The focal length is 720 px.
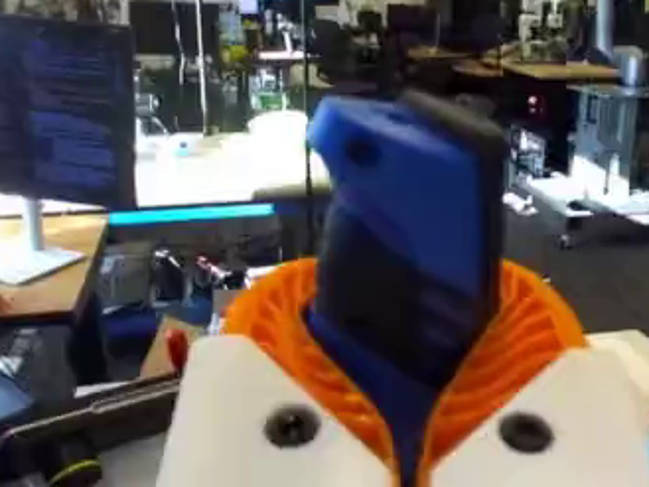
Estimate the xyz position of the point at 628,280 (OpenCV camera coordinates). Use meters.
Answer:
(1.413, 0.175, 3.254)

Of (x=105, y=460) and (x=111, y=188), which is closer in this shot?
(x=105, y=460)

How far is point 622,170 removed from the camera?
165.65 inches

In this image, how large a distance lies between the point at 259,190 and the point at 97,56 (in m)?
0.778

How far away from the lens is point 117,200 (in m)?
1.515

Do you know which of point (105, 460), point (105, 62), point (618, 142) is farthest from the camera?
point (618, 142)

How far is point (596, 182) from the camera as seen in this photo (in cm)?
437.7

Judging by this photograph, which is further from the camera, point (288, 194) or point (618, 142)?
point (618, 142)

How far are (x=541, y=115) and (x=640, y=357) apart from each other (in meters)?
4.205

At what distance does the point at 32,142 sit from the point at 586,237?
3098mm

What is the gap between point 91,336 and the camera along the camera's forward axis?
184.0cm

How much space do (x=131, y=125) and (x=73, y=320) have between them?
0.395 m

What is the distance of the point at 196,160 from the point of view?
2.488 m

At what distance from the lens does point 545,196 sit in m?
4.241

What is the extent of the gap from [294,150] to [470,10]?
4.052 m

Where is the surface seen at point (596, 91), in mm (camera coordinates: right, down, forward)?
(1640, -917, 4216)

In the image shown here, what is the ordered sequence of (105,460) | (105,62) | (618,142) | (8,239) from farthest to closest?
(618,142) > (8,239) > (105,62) > (105,460)

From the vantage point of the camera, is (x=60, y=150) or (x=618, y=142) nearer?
(x=60, y=150)

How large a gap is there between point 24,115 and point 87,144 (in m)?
0.137

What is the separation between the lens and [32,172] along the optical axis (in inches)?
60.15

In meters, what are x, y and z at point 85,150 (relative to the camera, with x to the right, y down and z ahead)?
(-0.476, -0.187, 1.493)

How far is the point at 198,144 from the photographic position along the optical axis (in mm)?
2723

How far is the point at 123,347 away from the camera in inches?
99.25
